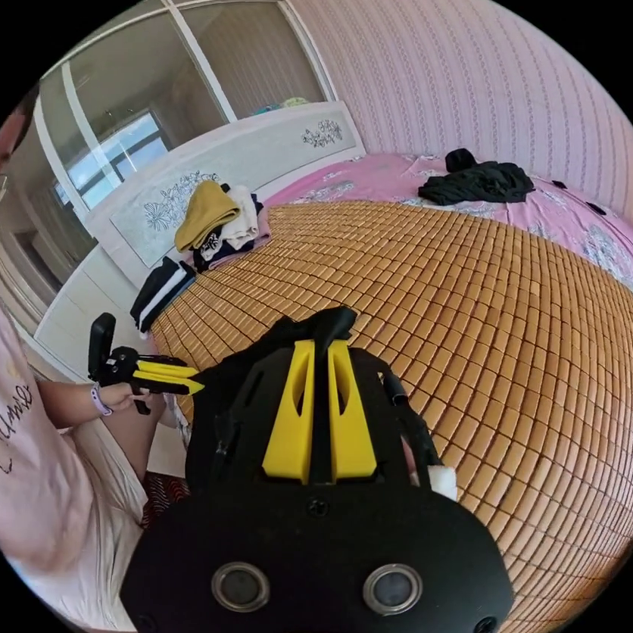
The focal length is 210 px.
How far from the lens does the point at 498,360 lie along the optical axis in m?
0.21

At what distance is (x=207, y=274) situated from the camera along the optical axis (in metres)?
0.66

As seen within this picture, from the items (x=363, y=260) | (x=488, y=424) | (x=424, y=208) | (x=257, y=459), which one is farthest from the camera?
(x=424, y=208)

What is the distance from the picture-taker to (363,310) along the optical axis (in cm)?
33.6

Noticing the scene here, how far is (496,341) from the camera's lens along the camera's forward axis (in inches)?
8.98

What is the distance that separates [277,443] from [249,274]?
21.10 inches

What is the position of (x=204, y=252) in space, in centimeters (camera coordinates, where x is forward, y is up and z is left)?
(61.0, 20.9, 35.3)

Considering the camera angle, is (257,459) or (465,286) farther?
(465,286)

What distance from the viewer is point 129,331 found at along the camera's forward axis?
85.9 centimetres

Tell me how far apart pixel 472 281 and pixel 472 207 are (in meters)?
0.36

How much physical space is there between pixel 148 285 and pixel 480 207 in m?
1.11

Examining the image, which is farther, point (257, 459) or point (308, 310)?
point (308, 310)

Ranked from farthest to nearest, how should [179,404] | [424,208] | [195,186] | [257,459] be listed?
[195,186]
[424,208]
[179,404]
[257,459]

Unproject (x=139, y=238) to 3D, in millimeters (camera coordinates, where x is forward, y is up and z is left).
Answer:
(706, 360, 755)

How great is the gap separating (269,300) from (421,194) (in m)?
0.58

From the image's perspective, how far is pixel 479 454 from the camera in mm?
151

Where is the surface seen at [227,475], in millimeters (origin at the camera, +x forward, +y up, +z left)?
(50, -47, 27)

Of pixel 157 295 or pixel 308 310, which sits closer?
pixel 308 310

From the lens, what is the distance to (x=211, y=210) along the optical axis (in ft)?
1.84

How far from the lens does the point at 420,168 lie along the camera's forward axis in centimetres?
83.6

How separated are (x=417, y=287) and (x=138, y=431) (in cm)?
60.9

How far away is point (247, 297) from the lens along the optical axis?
463mm

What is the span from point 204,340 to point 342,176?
1.08 m
